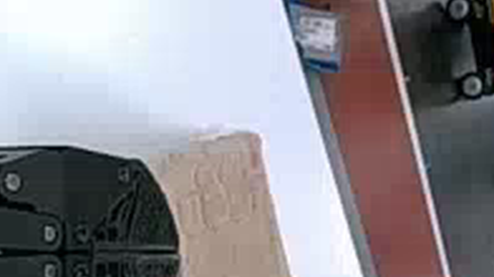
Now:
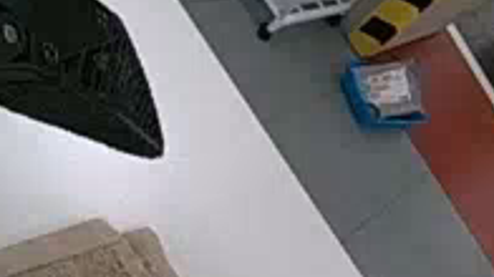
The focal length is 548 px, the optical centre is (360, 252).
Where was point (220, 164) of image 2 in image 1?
[285, 101]
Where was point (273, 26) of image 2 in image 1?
out of view
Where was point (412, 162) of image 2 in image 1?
[317, 106]
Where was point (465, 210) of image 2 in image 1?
[350, 162]
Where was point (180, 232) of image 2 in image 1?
[264, 137]
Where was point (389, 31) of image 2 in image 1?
out of view
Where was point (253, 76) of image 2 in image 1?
out of view
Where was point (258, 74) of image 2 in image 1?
out of view
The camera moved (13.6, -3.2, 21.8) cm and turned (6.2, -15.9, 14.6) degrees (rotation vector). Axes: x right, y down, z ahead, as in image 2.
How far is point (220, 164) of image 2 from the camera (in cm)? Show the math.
Match in image 1: (285, 101)
Lens distortion: small
With the camera's turn undone = (285, 101) rotated by (-6.2, 15.9, -14.6) degrees = (409, 168)
Parallax in x = 409 - 220 = 189 px
Pixels from centre = 409 - 360 = 49 px
Depth = (focal length * move right - pixels from centre * move ahead) / parallax = (548 * 13.6 - 49 * 21.8) / 189 = (7452.8 - 1068.2) / 189 = 6384.6 / 189 = 33.8 cm
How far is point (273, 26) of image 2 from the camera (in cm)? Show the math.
Match in image 1: out of view, so can't triangulate
Estimated depth ≈ 162.6 cm
